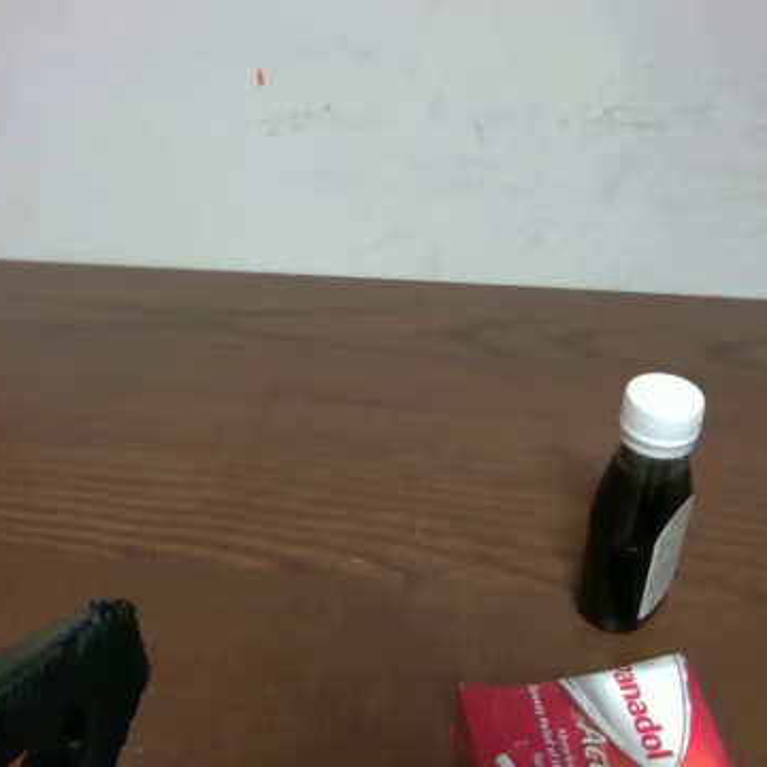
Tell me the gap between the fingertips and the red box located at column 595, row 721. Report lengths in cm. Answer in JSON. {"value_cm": 16.1}
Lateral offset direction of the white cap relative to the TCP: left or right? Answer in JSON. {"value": "right"}
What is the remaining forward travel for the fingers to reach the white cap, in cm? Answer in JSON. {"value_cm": 15.2}
